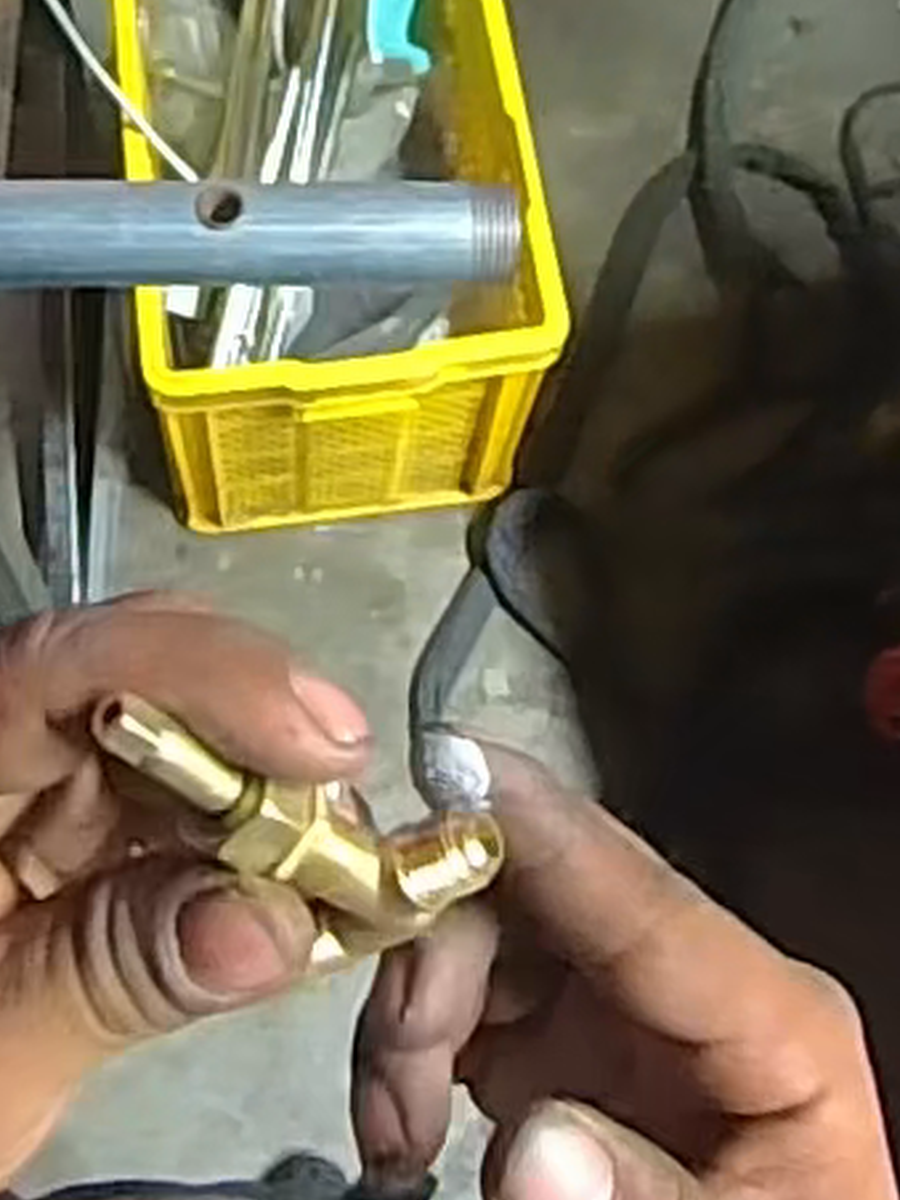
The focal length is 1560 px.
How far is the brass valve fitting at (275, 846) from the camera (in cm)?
20.8
